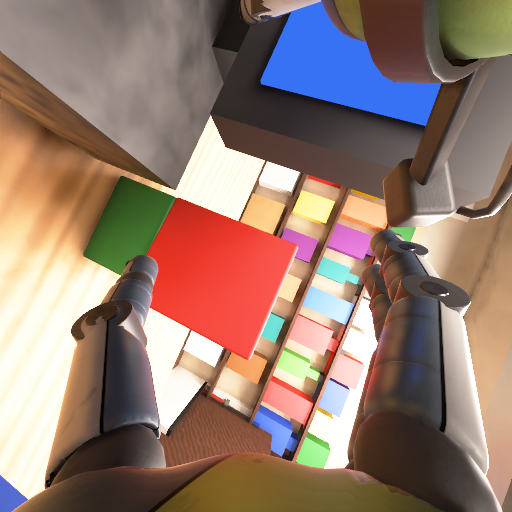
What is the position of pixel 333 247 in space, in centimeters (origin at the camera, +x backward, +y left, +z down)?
(-207.6, -81.1, -8.9)

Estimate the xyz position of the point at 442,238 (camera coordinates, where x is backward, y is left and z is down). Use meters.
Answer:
(-2.292, -2.156, -0.202)

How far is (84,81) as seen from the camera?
0.480 ft

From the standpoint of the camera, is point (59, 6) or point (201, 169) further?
point (201, 169)

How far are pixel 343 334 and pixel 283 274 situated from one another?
2.006m

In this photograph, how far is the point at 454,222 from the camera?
7.518 feet

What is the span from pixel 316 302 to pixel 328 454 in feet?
4.678

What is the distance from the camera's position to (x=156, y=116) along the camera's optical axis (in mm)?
210

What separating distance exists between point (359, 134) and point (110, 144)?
224mm

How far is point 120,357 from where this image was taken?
0.060m

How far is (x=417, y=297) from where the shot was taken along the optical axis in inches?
2.40

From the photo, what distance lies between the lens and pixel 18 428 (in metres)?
0.368

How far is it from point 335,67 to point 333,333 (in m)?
2.309

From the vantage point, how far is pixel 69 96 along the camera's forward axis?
142 mm

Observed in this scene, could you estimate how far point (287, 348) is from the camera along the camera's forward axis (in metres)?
2.140

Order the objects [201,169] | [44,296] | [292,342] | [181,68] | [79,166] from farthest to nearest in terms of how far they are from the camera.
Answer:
[292,342]
[201,169]
[44,296]
[79,166]
[181,68]

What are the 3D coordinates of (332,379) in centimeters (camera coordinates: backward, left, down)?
(-200.2, -77.3, 124.7)

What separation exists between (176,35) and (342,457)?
3.335 metres

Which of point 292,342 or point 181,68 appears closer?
point 181,68

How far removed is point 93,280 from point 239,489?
1.586 ft

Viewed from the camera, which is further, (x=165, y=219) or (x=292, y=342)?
(x=292, y=342)

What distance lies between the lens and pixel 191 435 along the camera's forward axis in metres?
1.611

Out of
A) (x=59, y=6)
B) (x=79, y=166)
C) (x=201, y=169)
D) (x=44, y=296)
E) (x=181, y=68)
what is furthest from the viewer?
(x=201, y=169)
